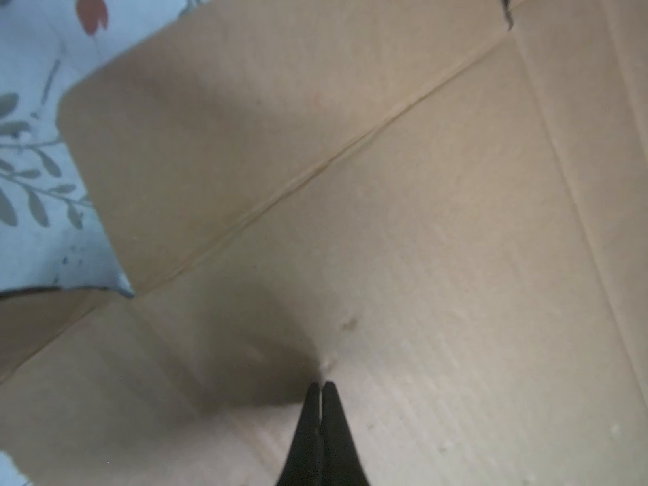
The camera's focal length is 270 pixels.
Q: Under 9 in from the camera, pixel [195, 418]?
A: yep
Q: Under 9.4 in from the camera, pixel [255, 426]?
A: yep
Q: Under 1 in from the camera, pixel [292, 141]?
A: nope
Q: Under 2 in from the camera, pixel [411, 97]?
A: nope
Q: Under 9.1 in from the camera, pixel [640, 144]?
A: yep
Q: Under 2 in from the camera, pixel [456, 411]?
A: nope
